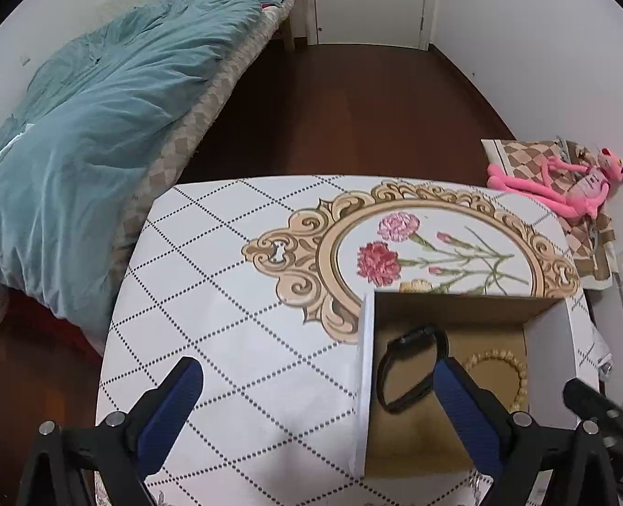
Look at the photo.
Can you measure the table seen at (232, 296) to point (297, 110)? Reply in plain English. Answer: I get 116.2 centimetres.
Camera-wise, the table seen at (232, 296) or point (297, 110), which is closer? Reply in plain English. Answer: Closer: the table seen at (232, 296)
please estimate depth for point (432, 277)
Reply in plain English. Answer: Close to 25.5 centimetres.
